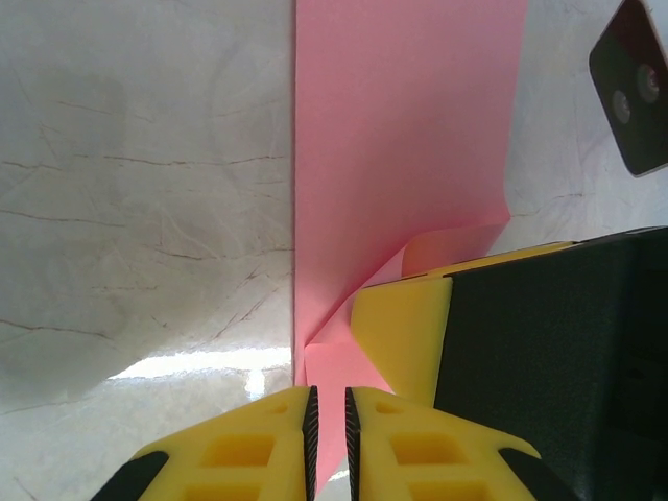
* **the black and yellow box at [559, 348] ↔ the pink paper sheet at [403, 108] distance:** 0.083 metres.
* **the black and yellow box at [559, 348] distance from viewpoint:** 0.083 metres.
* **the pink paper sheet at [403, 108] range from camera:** 0.128 metres.
